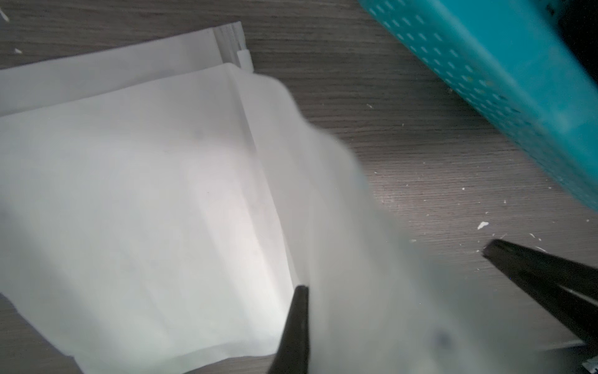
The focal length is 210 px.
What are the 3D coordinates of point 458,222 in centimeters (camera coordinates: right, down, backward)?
(14.4, 3.8, -19.7)

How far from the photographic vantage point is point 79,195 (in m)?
0.140

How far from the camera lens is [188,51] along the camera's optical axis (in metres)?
0.122

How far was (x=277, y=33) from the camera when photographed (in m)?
0.126

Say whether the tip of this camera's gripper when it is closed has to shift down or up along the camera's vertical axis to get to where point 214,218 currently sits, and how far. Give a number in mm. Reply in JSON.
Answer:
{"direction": "up", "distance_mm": 23}

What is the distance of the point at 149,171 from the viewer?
0.140 meters

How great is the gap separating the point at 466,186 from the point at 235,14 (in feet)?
0.703

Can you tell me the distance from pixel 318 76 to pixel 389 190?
0.103m

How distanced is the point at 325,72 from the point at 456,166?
13.3 cm

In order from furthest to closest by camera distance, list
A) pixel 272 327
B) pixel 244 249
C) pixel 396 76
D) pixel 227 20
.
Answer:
pixel 272 327 > pixel 244 249 > pixel 396 76 > pixel 227 20

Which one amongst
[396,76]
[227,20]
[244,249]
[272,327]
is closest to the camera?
[227,20]

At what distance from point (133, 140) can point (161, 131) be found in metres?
0.018

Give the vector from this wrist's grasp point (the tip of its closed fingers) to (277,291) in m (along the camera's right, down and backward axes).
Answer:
(-0.025, 0.046, -0.097)

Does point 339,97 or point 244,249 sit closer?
point 339,97

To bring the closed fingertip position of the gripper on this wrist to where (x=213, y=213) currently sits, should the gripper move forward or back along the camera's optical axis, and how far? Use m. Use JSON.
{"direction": "forward", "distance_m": 0.061}

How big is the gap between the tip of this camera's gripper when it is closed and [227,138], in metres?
0.103

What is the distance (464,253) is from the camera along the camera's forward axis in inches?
8.32

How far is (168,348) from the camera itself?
196mm

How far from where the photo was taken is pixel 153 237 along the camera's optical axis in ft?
0.513

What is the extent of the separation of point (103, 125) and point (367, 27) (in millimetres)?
174

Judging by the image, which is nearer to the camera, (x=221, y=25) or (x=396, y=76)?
(x=221, y=25)

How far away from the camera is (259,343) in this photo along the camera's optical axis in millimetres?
214

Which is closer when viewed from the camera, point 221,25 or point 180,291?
point 221,25

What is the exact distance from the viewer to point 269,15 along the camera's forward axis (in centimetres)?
12.3

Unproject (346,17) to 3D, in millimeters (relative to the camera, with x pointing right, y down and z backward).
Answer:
(25, -93, -129)

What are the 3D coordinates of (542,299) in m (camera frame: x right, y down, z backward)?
(0.106, 0.050, -0.093)

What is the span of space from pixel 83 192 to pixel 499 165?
32.0 centimetres
